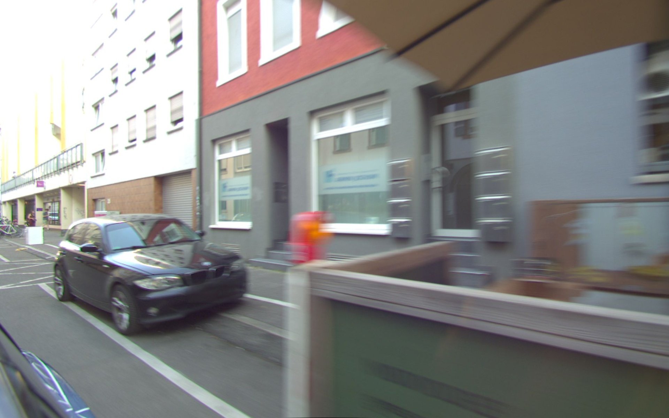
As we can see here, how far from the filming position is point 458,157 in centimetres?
598

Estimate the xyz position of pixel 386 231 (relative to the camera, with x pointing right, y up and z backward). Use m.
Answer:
(1.04, -0.41, -6.31)

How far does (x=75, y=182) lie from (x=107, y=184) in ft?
17.1

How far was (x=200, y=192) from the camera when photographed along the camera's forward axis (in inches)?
409

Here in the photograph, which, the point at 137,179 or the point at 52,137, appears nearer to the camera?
the point at 137,179

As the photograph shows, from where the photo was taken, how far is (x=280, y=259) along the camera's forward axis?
8.00 m

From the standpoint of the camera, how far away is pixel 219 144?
10.0 meters

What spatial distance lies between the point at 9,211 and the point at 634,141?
183 ft

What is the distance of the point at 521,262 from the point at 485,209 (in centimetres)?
83

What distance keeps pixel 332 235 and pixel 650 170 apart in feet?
15.7

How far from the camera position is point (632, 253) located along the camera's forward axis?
12.2ft

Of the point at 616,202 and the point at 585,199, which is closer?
the point at 616,202

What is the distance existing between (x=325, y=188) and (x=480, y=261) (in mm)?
3493

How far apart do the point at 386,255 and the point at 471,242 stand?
1411 millimetres

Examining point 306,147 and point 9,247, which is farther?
point 9,247

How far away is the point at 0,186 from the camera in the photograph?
4571cm

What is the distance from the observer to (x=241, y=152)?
9.34 metres

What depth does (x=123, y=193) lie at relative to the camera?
15209mm

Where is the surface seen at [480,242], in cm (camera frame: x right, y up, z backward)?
(236, -53, -541)

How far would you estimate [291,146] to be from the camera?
7.69 metres

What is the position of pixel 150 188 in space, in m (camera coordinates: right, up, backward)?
(-6.76, 0.73, -13.17)

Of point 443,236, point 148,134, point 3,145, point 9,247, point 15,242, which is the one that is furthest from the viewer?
point 3,145

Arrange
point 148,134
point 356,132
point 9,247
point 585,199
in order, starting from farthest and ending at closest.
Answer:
1. point 9,247
2. point 148,134
3. point 356,132
4. point 585,199
